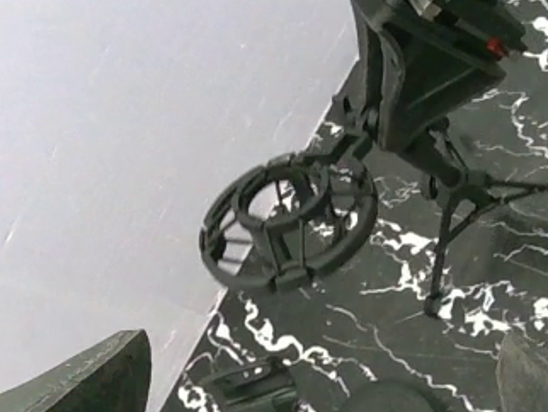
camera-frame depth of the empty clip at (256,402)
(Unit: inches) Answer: 14.9 in.
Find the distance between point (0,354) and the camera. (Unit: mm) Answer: 605 mm.
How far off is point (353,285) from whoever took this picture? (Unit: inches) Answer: 24.3 in.
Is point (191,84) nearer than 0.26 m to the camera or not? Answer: Nope.
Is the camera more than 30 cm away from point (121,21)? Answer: Yep.
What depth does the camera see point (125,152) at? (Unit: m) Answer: 0.611 m.
